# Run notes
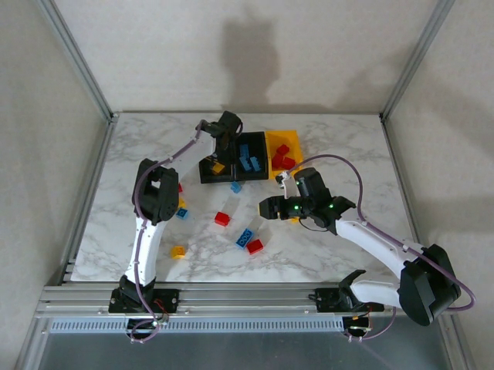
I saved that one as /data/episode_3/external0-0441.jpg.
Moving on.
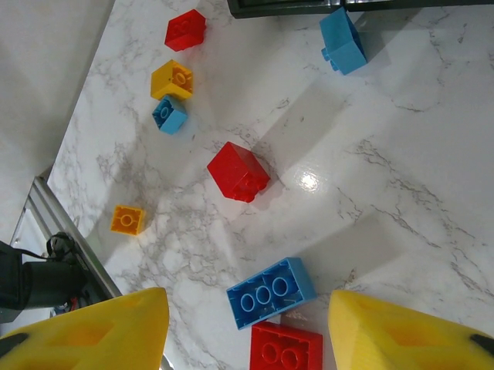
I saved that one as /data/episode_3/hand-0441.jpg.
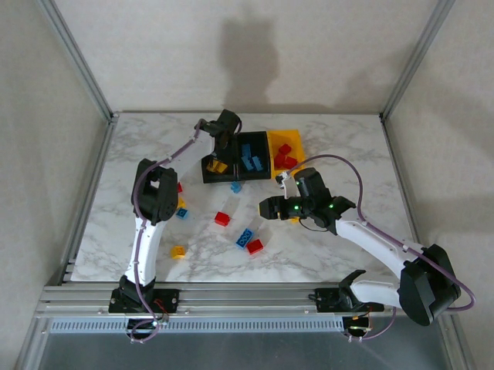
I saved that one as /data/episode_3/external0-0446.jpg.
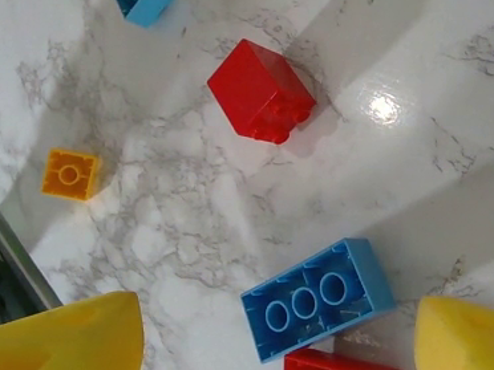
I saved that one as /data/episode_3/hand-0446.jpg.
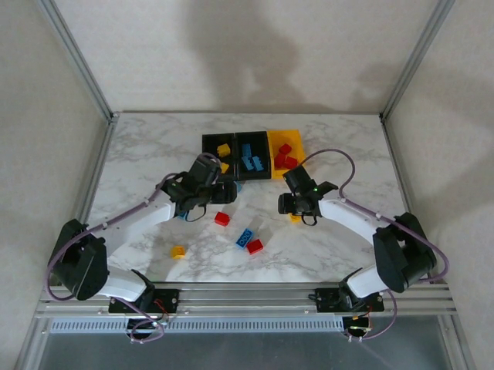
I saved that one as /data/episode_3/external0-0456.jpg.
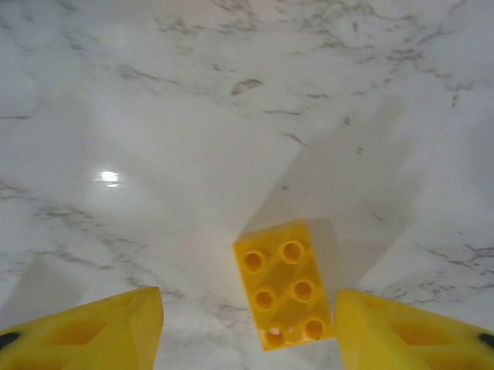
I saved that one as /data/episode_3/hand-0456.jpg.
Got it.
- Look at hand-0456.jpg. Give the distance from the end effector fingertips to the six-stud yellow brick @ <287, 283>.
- Something like 3.4 cm.
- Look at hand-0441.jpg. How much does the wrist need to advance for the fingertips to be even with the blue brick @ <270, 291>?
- 9.7 cm in the pointing direction.
